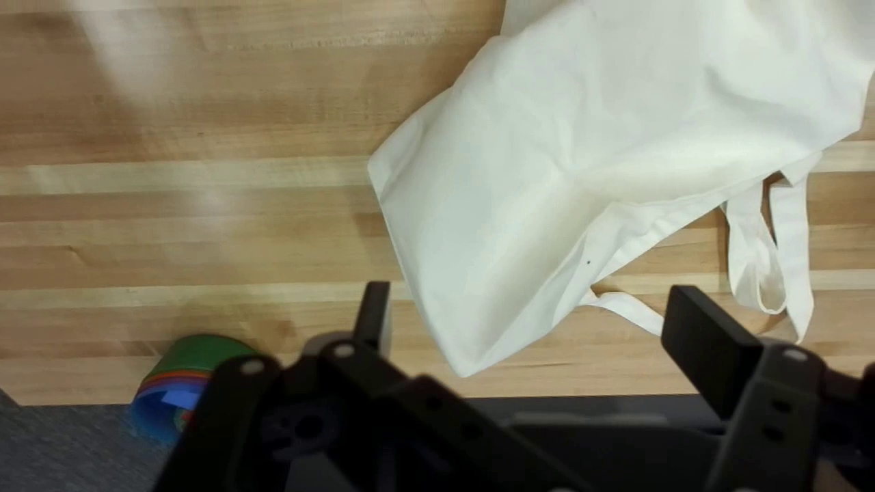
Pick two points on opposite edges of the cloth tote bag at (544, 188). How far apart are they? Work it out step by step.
Actual size: about 31.9 cm
Endpoints: (374, 188), (805, 188)
Apparent size = 805 - 374 = 431 px
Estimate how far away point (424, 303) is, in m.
0.289
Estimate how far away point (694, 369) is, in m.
0.144
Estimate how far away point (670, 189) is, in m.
0.279
